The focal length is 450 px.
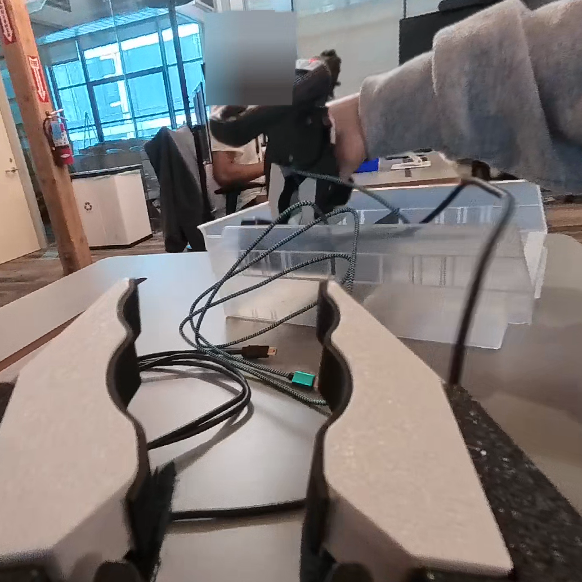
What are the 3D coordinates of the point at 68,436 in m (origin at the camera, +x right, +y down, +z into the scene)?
(-0.039, 0.026, 0.073)

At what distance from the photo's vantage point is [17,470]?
65 mm

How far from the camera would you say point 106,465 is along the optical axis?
2.69 inches

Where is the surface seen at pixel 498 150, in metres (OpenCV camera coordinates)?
(0.162, -0.111, 0.406)

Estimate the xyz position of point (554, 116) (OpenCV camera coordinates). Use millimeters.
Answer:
(188, -125, 378)

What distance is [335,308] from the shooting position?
12.0 cm

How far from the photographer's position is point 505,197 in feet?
1.49

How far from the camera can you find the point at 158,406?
1.078 ft

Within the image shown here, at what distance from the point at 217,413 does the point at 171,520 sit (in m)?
0.09

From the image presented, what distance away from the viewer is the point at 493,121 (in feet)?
1.29

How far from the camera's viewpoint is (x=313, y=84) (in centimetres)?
41.1

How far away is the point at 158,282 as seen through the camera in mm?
652

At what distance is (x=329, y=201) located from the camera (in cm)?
46.0

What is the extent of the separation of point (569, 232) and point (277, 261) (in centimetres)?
356.8
